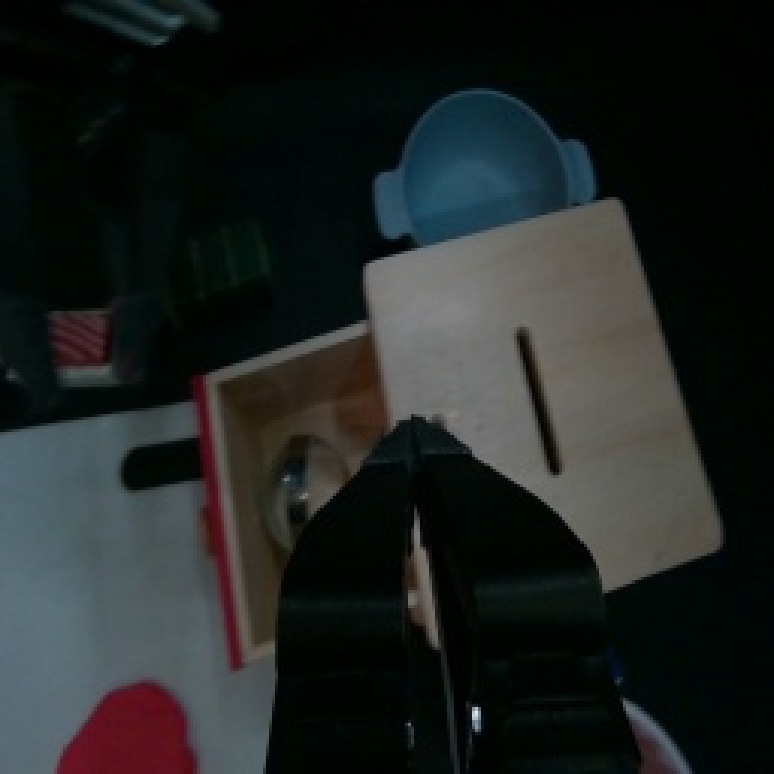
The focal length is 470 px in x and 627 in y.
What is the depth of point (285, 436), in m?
0.334
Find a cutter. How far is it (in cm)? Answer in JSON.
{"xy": [300, 479], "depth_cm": 27.9}
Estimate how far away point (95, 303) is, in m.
0.358
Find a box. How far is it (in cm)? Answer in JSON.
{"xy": [530, 394], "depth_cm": 24.2}
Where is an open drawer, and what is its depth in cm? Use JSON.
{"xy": [219, 485], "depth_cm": 23.7}
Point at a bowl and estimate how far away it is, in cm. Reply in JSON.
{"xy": [479, 158], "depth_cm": 37.2}
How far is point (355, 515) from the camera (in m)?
0.090
